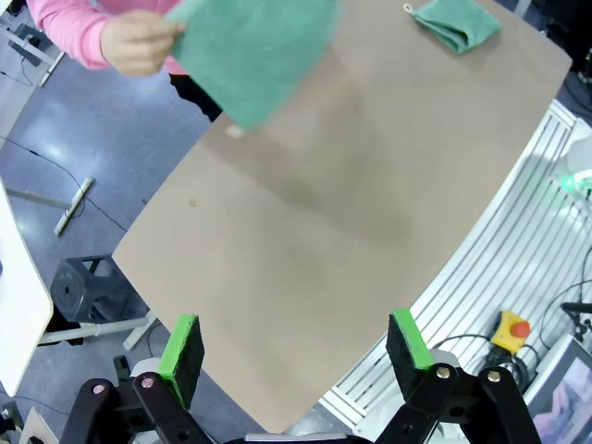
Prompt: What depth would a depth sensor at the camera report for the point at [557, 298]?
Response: 25.9 in from the camera.

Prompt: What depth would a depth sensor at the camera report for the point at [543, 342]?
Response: 25.6 in from the camera.

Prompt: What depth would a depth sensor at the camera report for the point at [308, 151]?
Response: 27.6 in from the camera.

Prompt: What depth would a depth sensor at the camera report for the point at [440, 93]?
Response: 25.7 in from the camera.

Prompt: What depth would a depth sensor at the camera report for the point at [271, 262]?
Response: 27.0 in from the camera.

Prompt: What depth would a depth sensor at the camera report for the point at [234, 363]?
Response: 26.5 in from the camera.

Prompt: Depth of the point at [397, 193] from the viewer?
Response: Maybe 25.5 in.

